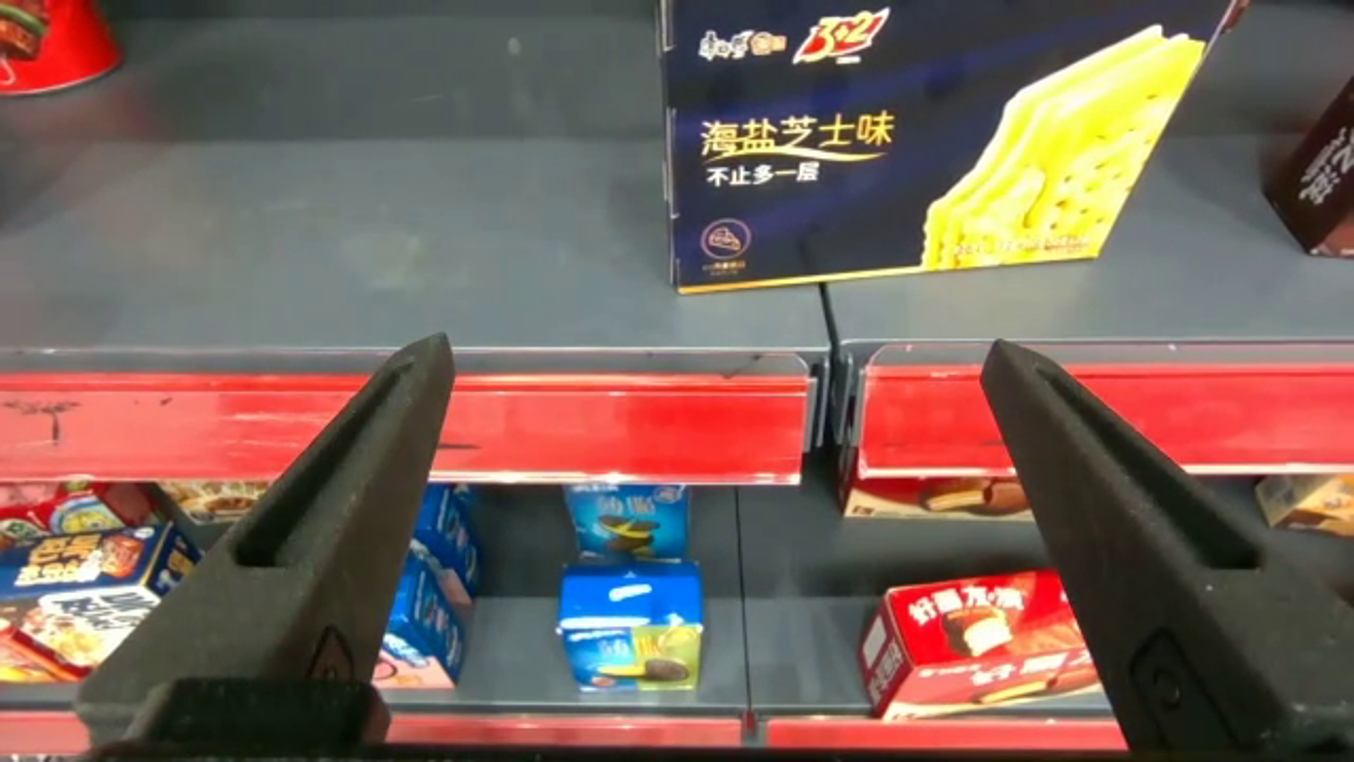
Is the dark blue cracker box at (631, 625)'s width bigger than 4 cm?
yes

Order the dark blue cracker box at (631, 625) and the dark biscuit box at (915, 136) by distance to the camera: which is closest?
the dark biscuit box

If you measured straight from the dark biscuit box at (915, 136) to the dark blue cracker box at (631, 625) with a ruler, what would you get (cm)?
~35.4 cm

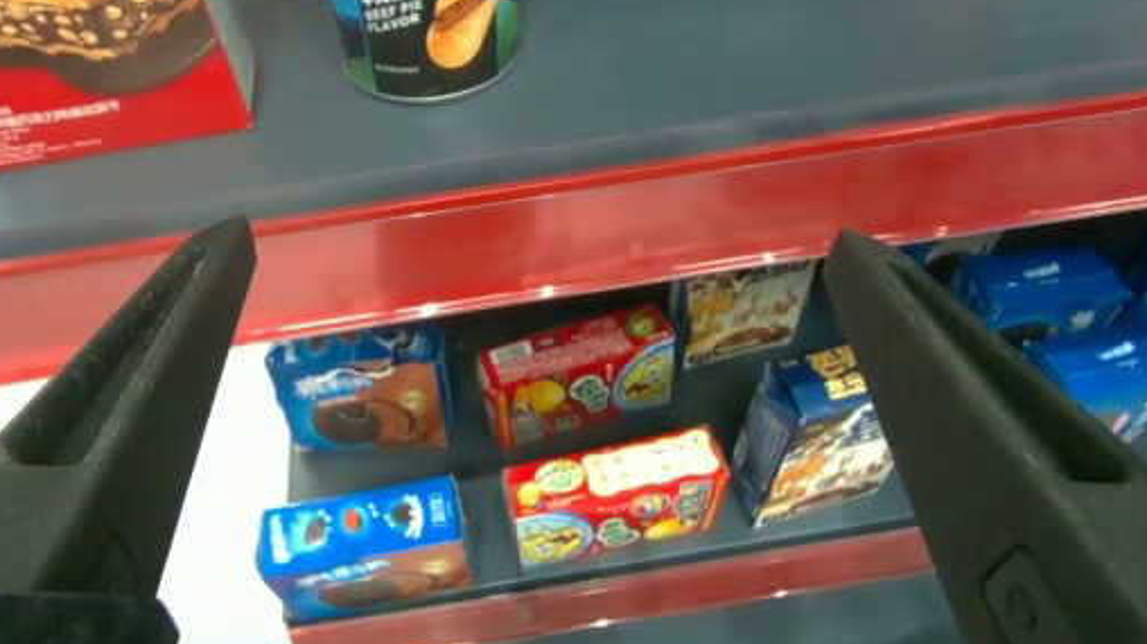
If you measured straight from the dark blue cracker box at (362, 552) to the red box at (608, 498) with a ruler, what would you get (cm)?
~16.4 cm

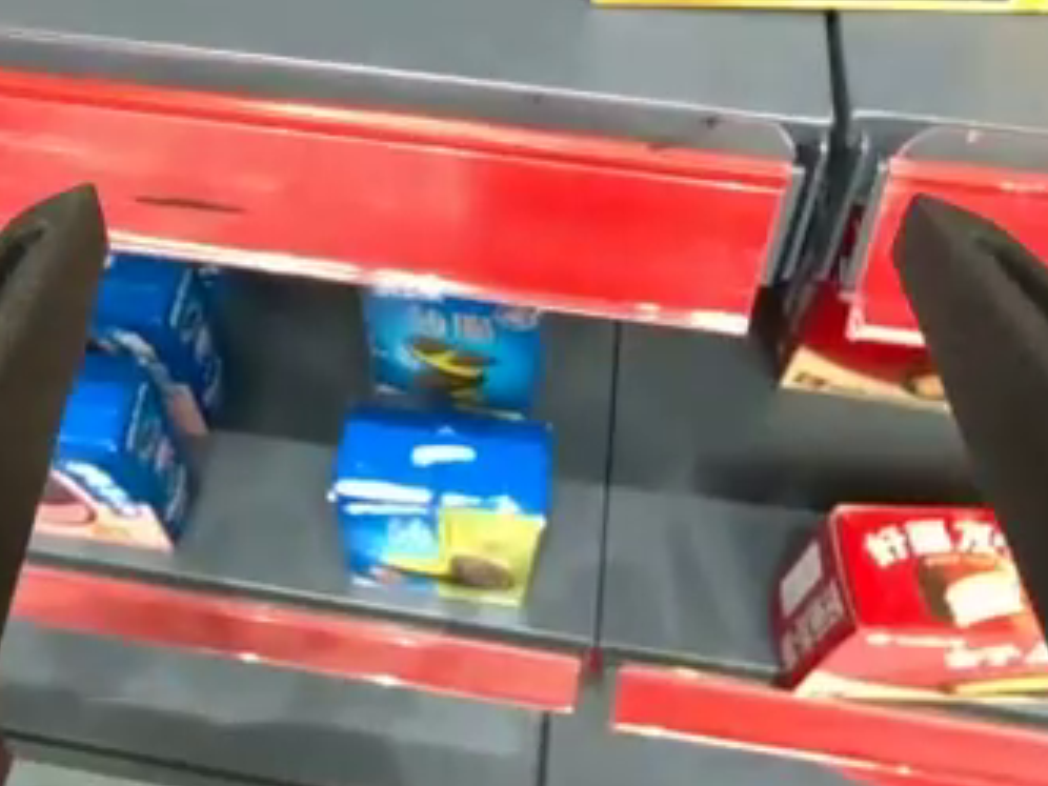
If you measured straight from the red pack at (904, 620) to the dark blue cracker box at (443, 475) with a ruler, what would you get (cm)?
~20.8 cm

